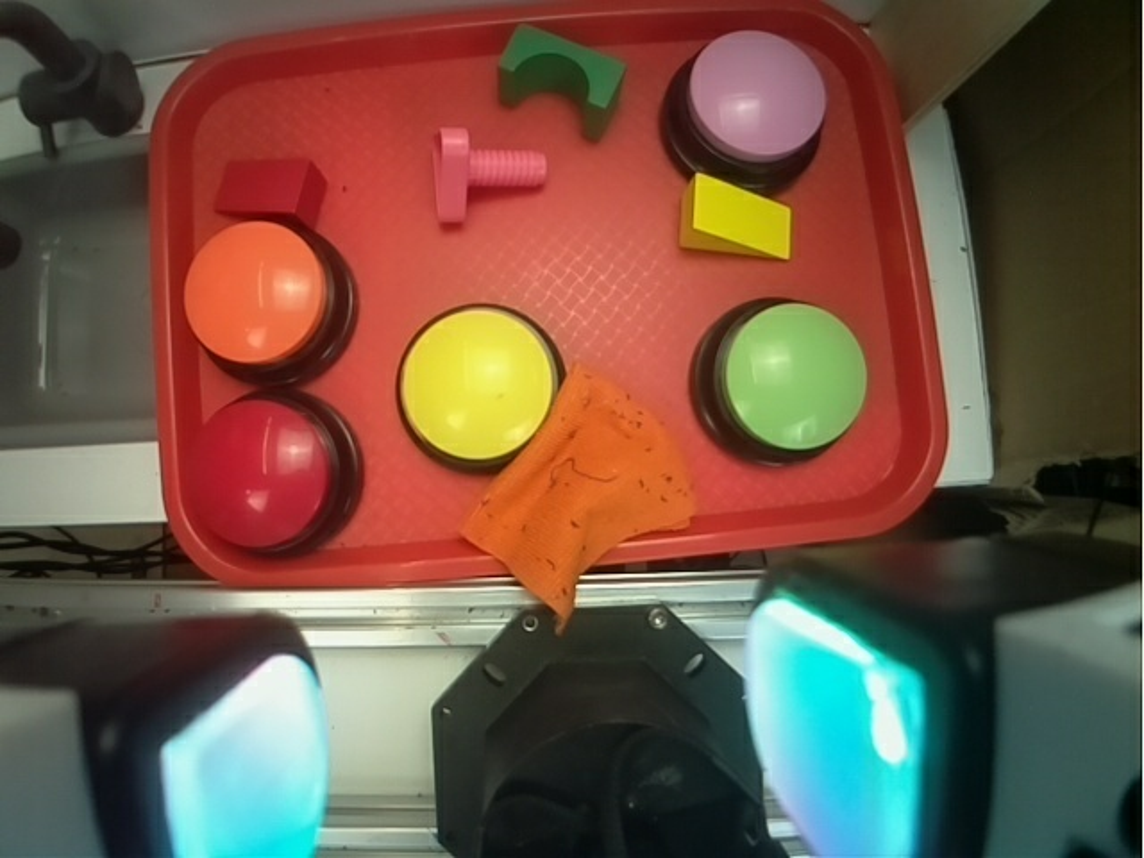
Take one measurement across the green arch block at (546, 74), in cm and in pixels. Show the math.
Physical size ~ 6.1 cm
Edge pixels: (503, 56), (615, 104)
Size in the image = sqrt((615 - 503)**2 + (104 - 56)**2) = 122 px
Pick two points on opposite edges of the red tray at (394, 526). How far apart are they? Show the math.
Physical size ~ 39.6 cm
Edge pixels: (155, 324), (921, 252)
Size in the image = sqrt((921 - 155)**2 + (324 - 252)**2) = 769 px
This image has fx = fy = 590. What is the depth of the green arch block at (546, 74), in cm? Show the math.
Distance from the camera = focal length * physical size / size in the image = 590 * 6.1 / 122 = 29.5 cm
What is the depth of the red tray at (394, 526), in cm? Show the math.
Distance from the camera = focal length * physical size / size in the image = 590 * 39.6 / 769 = 30.4 cm
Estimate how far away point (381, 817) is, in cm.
28.2
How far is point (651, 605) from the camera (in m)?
0.28
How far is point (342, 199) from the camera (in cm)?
30.6
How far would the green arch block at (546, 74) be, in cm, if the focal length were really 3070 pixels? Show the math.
Distance from the camera = focal length * physical size / size in the image = 3070 * 6.1 / 122 = 153.5 cm
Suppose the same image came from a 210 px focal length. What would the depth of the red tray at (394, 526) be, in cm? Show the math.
Distance from the camera = focal length * physical size / size in the image = 210 * 39.6 / 769 = 10.8 cm
